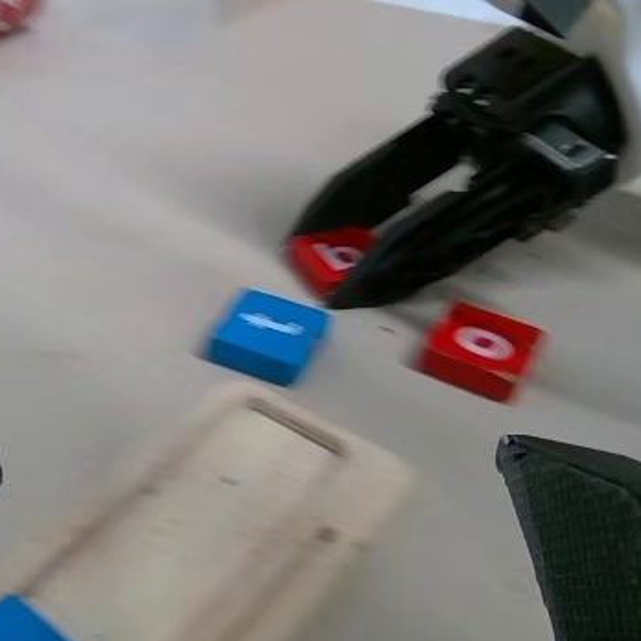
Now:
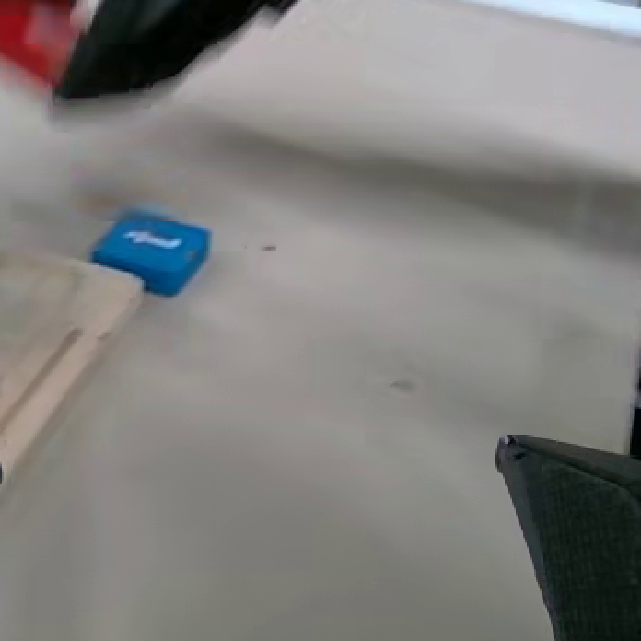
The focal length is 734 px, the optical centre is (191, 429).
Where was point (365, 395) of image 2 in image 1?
[467, 497]
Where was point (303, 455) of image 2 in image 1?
[398, 568]
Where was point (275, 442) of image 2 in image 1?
[368, 551]
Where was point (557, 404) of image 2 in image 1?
out of view
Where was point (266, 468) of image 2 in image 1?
[358, 582]
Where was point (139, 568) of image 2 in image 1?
out of view
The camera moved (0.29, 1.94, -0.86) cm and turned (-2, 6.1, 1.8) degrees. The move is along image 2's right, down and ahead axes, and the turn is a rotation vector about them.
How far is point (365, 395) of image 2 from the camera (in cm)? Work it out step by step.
In image 1: (467, 497)
Lens distortion: small
Without the rotation = (467, 497) rotated by (2, -6.1, -1.8) degrees = (382, 462)
Shift in y = 462 - 395 = 67 px
Pixels from centre = 462 - 429 = 33 px
Depth = (focal length * move down - pixels from centre * move ahead) / shift = (734 * 1.94 - 33 * (-0.86)) / 67 = (1423.96 - (-28.38)) / 67 = 1452.34 / 67 = 21.7 cm
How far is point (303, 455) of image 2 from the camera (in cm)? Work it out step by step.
In image 1: (398, 568)
Lens distortion: small
Without the rotation = (398, 568) rotated by (2, -6.1, -1.8) degrees = (319, 533)
Shift in y = 533 - 455 = 78 px
Pixels from centre = 533 - 429 = 104 px
Depth = (focal length * move down - pixels from centre * move ahead) / shift = (734 * 1.94 - 104 * (-0.86)) / 78 = (1423.96 - (-89.44)) / 78 = 1513.4 / 78 = 19.4 cm
